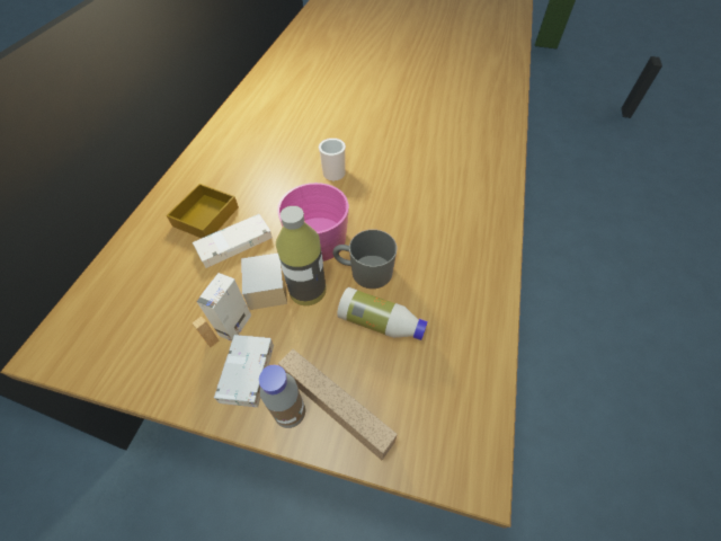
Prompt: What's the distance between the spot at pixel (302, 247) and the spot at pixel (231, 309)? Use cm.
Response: 14.2

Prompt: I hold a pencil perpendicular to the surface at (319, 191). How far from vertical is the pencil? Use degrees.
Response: 86

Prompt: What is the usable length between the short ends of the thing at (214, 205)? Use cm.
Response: 9.0

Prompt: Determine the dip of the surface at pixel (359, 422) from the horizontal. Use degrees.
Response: 1

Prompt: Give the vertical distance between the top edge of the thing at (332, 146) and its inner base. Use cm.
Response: 6.4

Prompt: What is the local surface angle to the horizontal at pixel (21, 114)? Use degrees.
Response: 90

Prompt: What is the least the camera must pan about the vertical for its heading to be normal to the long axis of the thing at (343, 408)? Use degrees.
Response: 39

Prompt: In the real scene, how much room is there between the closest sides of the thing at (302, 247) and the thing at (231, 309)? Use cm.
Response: 6.8

